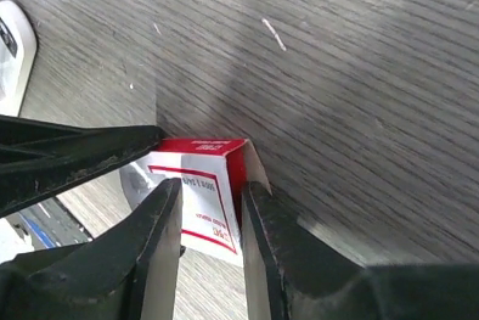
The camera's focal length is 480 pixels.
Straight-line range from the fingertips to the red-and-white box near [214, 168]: 1.1 cm.
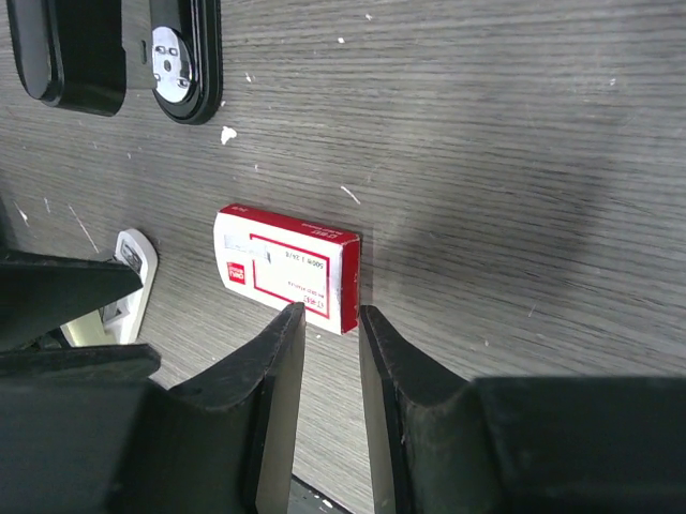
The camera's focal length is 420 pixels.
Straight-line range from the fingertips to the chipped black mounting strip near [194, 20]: 12.1 cm.
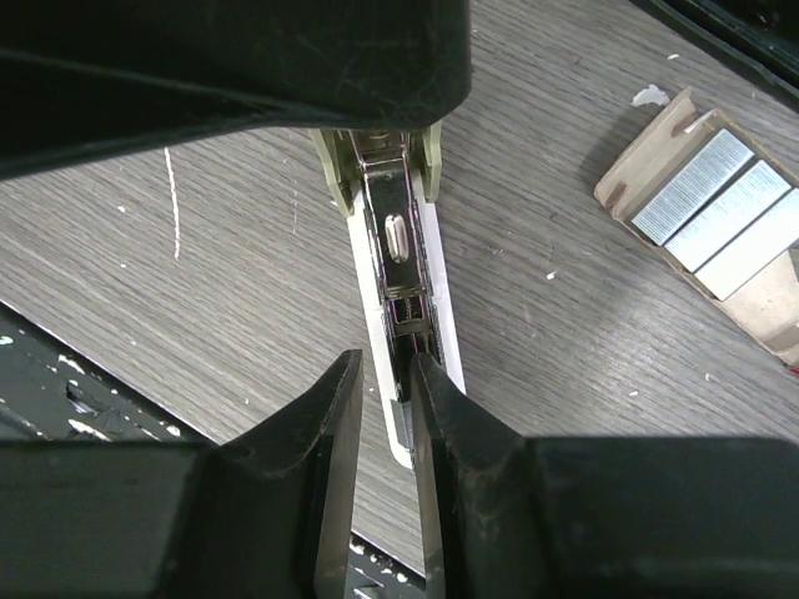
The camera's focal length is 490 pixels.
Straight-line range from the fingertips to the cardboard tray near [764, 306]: 12.1 cm.
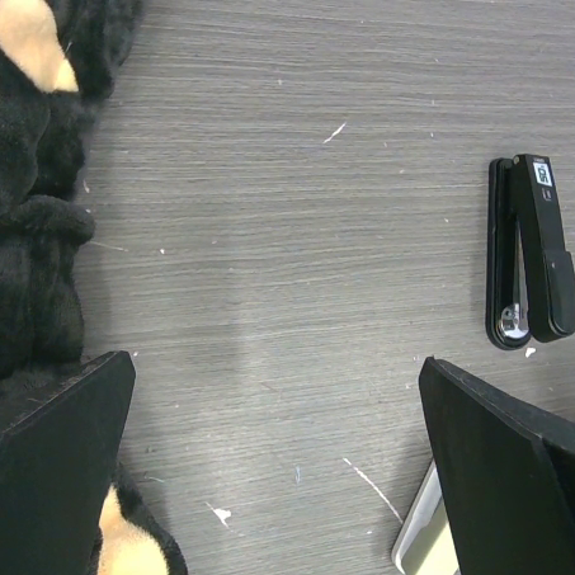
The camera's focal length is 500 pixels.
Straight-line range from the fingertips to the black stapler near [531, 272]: 29.1 cm.
